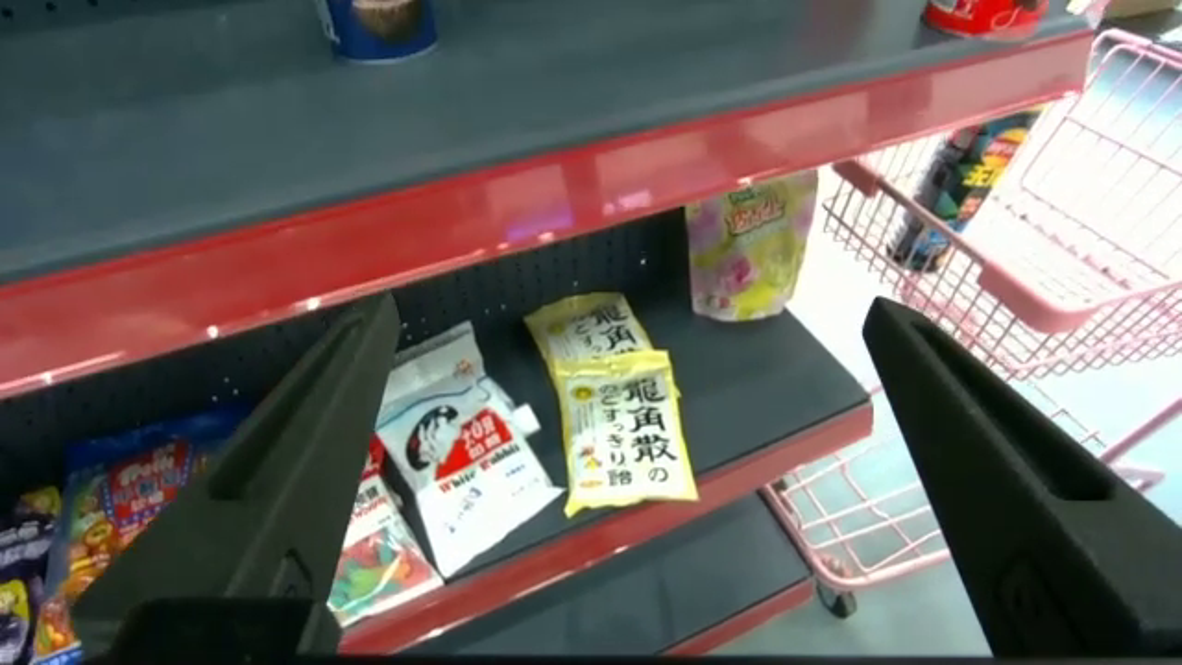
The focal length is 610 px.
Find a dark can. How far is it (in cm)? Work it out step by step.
Position in the image: (379, 30)
Opposite edges: (325, 31), (434, 31)
Span in pixels = 434 − 325 = 109 px
Actual span ≈ 6.5 cm
Depth = focal length × actual span ÷ span in pixels = 610 × 6.5 ÷ 109 = 36.4 cm
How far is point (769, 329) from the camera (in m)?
0.77
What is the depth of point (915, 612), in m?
1.04
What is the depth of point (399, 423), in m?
0.62
